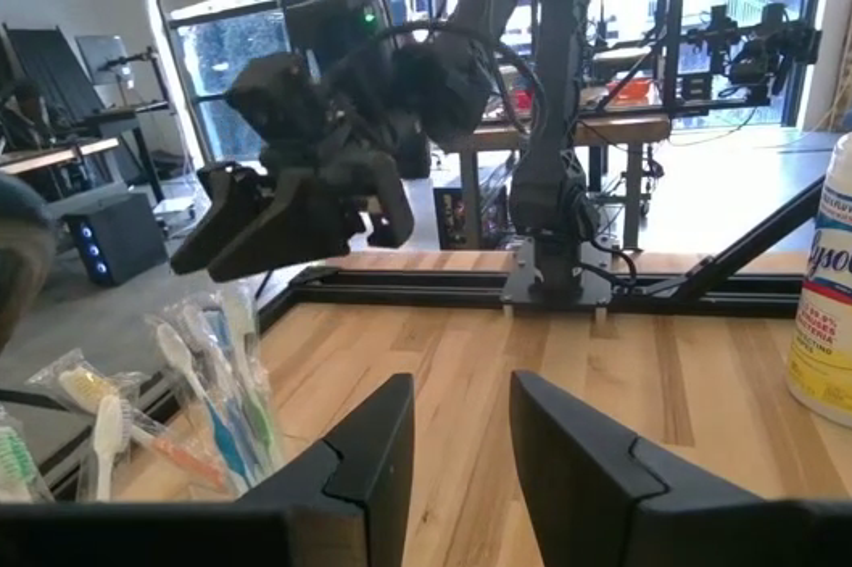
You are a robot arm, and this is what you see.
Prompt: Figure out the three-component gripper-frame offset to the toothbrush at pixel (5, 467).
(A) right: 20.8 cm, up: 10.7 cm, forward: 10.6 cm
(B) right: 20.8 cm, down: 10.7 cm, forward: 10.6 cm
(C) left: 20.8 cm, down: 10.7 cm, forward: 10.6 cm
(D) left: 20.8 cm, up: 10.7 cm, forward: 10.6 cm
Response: C

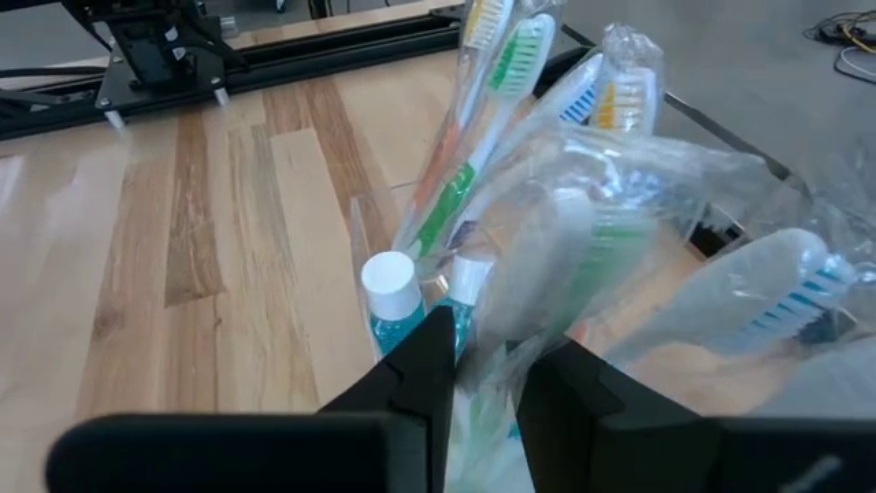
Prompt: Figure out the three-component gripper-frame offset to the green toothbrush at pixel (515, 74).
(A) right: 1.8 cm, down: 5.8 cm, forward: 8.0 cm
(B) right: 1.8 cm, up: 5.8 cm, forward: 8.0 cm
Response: B

